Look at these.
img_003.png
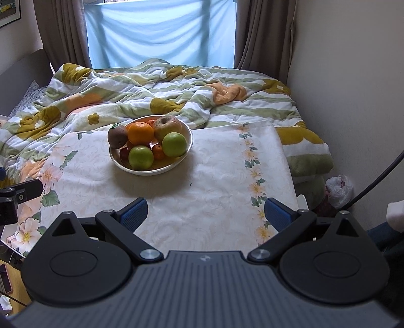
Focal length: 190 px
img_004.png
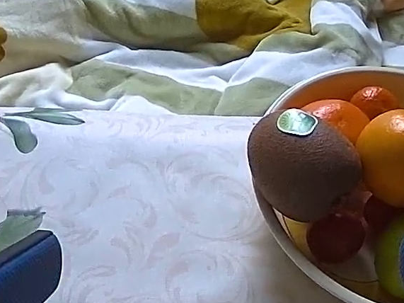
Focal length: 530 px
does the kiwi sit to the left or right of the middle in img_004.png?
Right.

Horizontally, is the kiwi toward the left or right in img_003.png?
Left.

